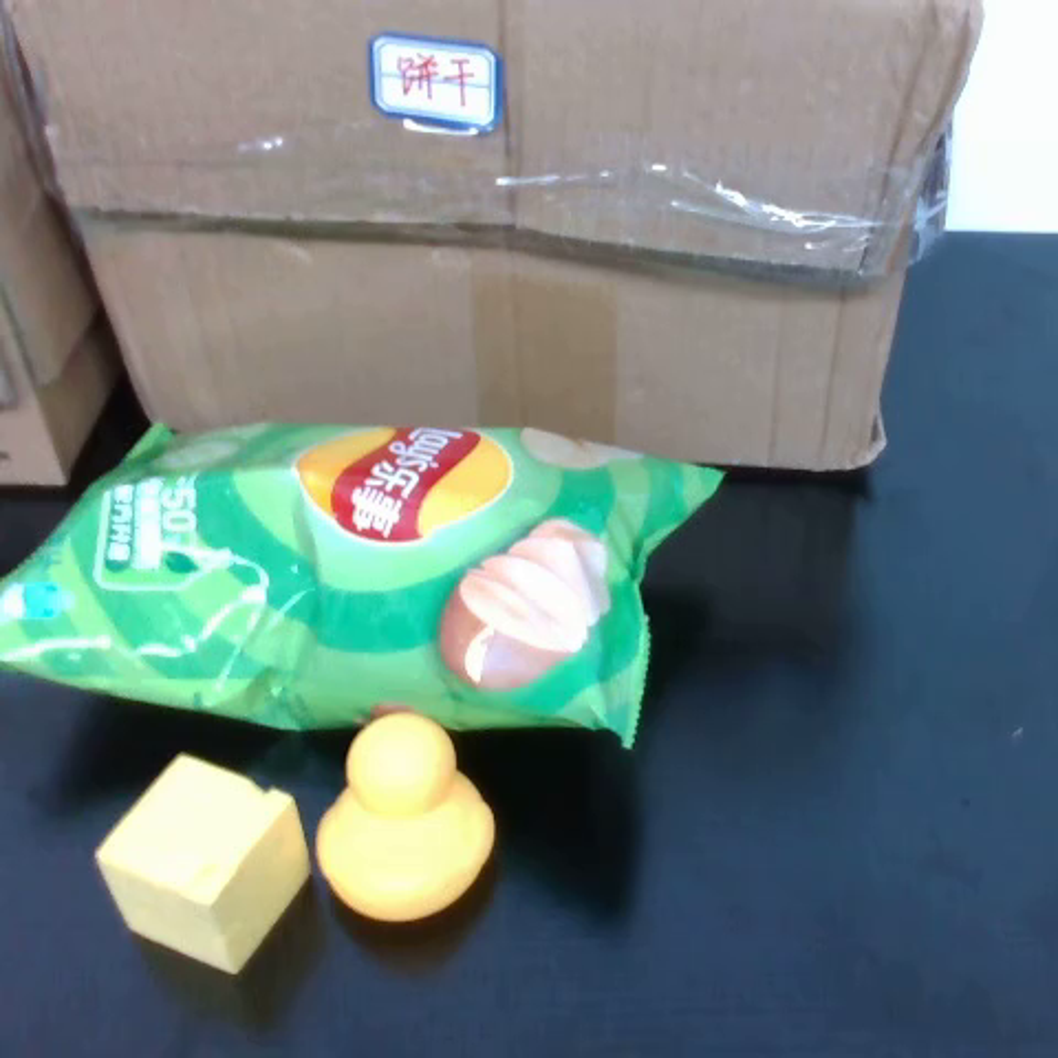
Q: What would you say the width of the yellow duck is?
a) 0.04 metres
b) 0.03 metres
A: a
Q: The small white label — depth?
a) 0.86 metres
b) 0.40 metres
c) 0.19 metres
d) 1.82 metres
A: b
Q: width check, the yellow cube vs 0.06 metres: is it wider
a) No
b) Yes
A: a
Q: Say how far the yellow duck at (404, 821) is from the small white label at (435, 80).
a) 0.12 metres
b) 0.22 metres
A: b
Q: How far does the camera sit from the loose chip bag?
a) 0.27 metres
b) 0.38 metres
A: b
